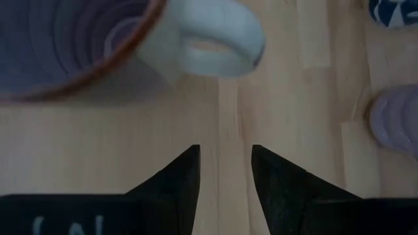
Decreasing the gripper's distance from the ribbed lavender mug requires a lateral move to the right.
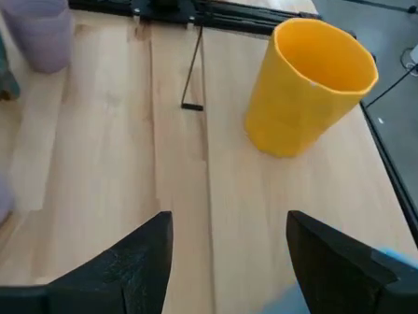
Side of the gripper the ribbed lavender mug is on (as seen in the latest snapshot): left
